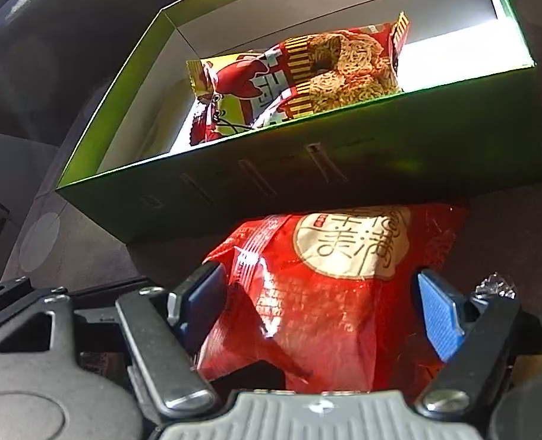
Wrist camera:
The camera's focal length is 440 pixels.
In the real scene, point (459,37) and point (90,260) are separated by 31.0 cm, point to point.
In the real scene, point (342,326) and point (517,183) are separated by 11.2 cm, point to point.
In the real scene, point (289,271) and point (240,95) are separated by 12.7 cm, point to point.
